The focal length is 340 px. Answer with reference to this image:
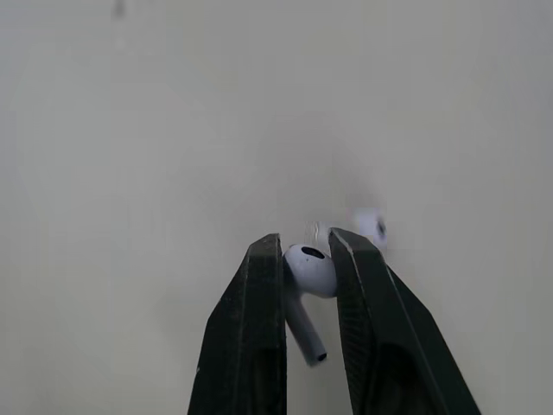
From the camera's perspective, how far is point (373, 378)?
6.3cm

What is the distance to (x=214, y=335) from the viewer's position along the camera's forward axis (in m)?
0.064

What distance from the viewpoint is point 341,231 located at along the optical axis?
9.3cm

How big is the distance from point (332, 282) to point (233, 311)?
30 millimetres

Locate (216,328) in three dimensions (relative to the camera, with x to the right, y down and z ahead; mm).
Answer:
(-12, 23, 65)

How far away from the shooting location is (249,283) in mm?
71

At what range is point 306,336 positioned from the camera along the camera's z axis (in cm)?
8.6

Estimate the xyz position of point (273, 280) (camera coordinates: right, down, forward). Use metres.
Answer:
(-0.001, 0.015, 0.071)

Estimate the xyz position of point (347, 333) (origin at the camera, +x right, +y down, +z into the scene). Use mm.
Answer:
(16, 28, 75)

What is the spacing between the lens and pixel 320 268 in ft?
0.286

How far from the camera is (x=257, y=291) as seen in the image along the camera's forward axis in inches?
2.72

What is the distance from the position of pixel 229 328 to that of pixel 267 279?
0.013 m

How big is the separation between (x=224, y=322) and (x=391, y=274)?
3.7cm

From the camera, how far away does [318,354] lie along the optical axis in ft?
0.288

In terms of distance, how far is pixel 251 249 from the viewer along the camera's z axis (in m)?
0.082
